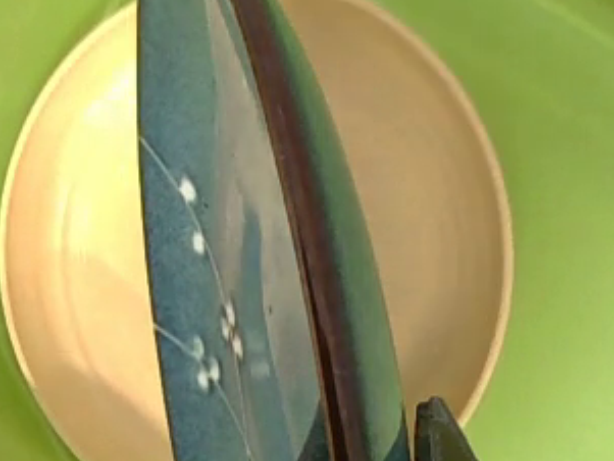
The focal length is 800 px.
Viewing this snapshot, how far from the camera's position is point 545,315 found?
27.0 cm

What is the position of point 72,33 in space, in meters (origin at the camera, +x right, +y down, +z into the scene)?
(-0.084, -0.071, 0.312)

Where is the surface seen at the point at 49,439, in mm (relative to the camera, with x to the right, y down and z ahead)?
(-99, 81, 313)

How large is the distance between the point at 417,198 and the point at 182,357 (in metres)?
0.10

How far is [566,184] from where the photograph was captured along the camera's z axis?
269 millimetres

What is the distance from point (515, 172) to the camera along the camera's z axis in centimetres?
27.6

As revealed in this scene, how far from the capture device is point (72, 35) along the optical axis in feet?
1.03

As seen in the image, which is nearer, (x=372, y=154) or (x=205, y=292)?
(x=205, y=292)

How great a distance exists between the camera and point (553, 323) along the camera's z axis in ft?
0.88

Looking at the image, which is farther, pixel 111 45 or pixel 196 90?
pixel 111 45

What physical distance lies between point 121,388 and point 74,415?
0.79 inches

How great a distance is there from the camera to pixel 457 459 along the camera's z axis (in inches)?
4.21

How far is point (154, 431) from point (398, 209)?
5.16 inches

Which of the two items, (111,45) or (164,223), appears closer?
(164,223)

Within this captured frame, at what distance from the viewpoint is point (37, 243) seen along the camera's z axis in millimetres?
328

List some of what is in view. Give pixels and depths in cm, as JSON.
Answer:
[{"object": "tan plate", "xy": [406, 180], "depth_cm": 28.0}, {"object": "blue-green plate", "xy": [215, 241], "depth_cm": 24.1}]

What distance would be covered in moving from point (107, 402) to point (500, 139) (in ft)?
0.60

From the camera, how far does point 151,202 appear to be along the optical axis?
262 millimetres
